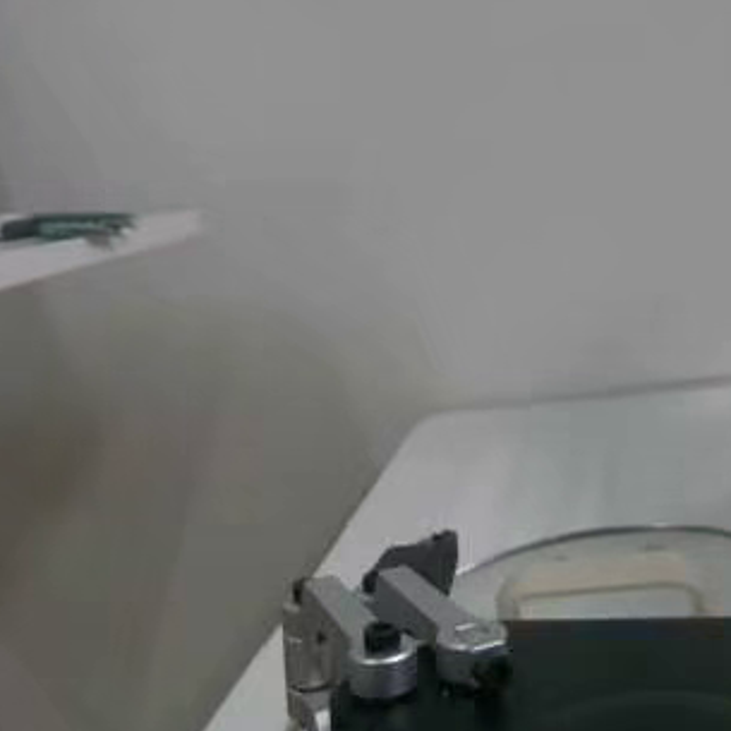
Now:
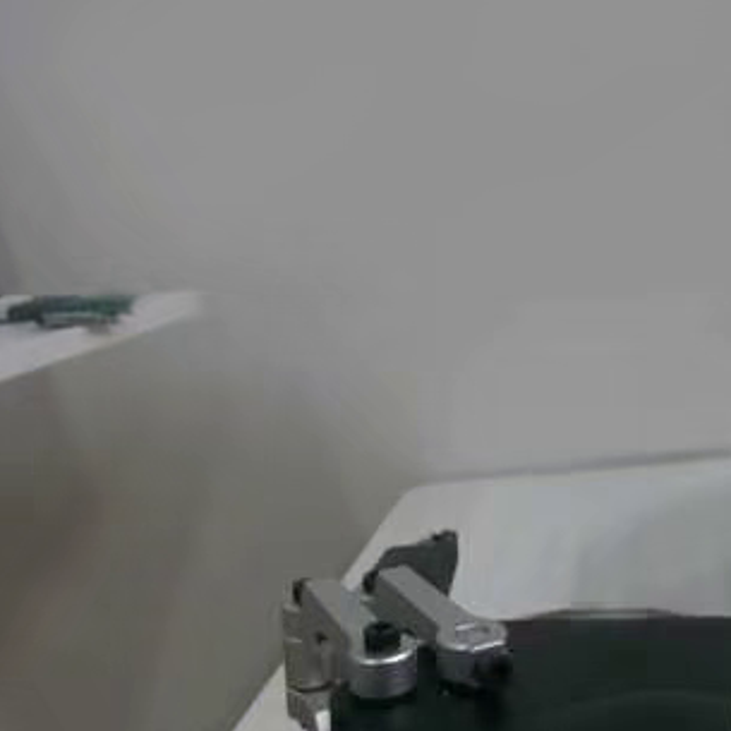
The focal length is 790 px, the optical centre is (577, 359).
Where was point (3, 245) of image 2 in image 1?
out of view
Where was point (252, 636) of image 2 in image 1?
[263, 572]
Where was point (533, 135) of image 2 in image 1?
[549, 45]
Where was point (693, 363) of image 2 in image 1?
[715, 287]
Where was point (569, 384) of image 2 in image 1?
[586, 310]
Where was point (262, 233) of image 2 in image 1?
[265, 153]
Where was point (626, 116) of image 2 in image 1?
[647, 24]
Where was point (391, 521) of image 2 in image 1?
[402, 455]
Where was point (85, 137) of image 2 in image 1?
[75, 52]
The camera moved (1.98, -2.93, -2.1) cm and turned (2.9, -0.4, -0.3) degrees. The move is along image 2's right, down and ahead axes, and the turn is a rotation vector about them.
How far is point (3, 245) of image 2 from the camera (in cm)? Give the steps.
Match in image 1: out of view, so can't triangulate
Depth: about 71.1 cm
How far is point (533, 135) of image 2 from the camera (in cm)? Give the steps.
Match in image 1: (549, 45)
Lens distortion: small
With the camera's turn undone = (549, 45) rotated by (-2.9, 0.4, 0.3) degrees = (556, 90)
Parallax in y = 90 - 135 = -45 px
Pixels from centre = 90 - 359 = -269 px
Depth = (focal length * move down - pixels from centre * move ahead) / parallax = (790 * (-2.93) - (-269) * (-2.1)) / (-45) = (-2314.7 - 564.9) / (-45) = -2879.6 / (-45) = 64.0 cm
